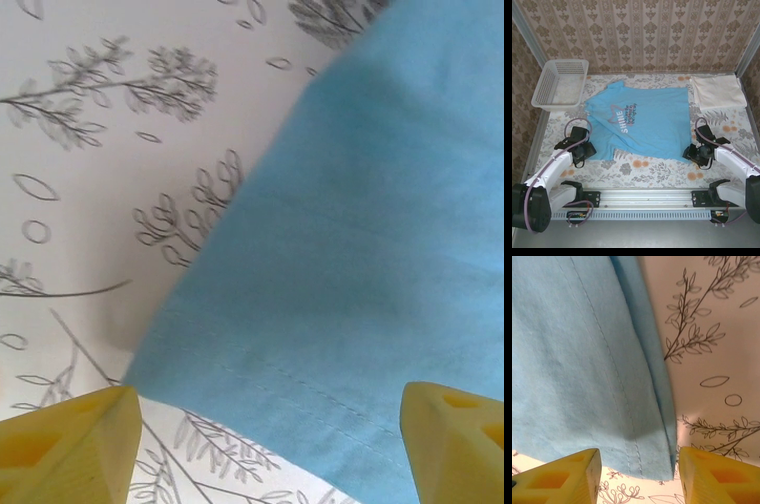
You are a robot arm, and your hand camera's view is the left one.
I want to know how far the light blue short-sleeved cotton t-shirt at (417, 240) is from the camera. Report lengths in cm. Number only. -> 11.4
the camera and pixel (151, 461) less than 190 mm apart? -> yes
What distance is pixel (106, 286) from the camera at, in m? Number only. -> 0.110
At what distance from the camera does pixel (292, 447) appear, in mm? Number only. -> 120
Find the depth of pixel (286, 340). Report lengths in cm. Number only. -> 11.5
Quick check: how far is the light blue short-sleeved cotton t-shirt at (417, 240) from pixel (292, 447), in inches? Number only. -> 2.8
